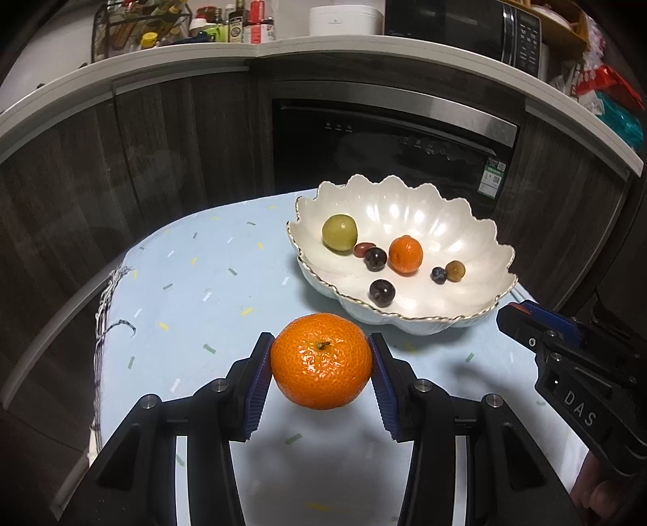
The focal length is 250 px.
1. Which is the far one, the spot at pixel (286, 376) or the spot at pixel (252, 297)?
(A) the spot at pixel (252, 297)
(B) the spot at pixel (286, 376)
A
2. distance camera the spot at pixel (172, 335)
(A) 14.7 inches
(B) 9.0 inches
B
3. delta depth the spot at pixel (299, 135) vs the spot at pixel (227, 312)?
(A) 7.9 inches
(B) 12.2 inches
B
